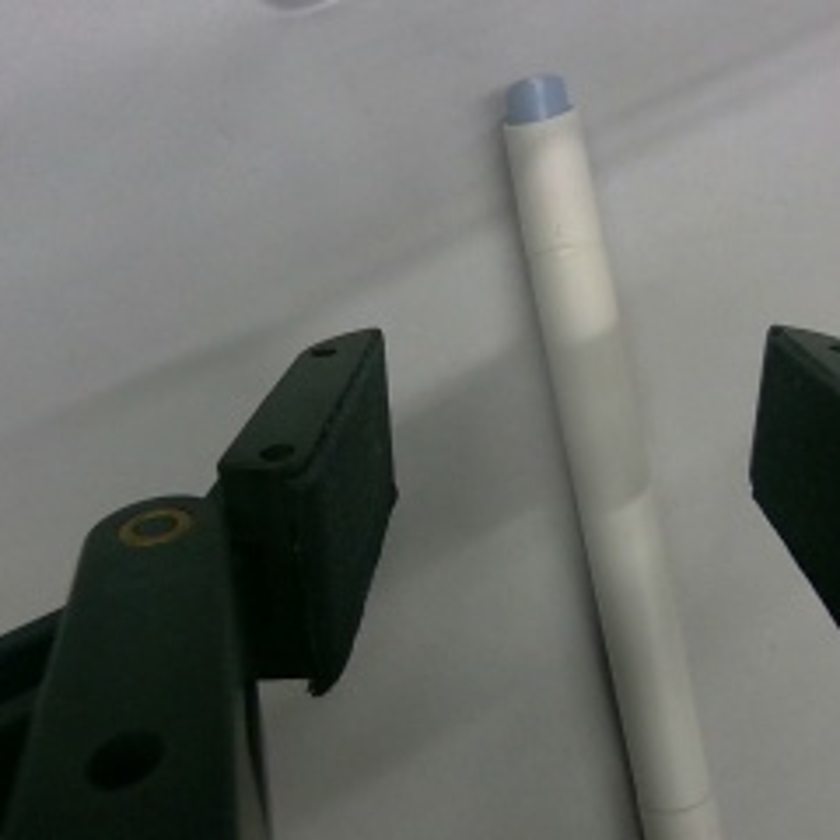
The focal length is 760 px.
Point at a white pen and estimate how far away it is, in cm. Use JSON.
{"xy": [603, 474], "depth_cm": 13.0}
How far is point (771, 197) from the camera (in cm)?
14.3
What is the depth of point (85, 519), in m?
0.117
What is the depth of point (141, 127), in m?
0.121
